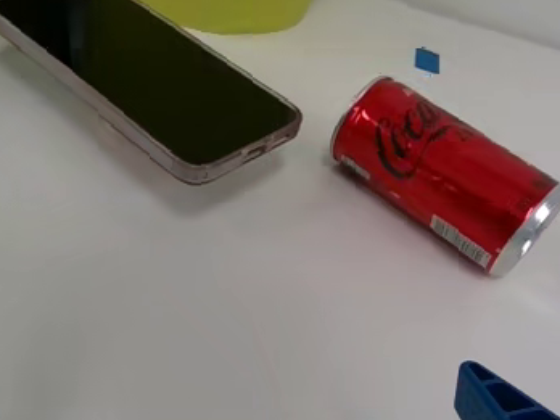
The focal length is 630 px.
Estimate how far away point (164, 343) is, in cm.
23.9
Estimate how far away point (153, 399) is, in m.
0.22
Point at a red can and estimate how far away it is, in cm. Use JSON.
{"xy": [446, 172], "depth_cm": 29.4}
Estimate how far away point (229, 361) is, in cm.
23.9
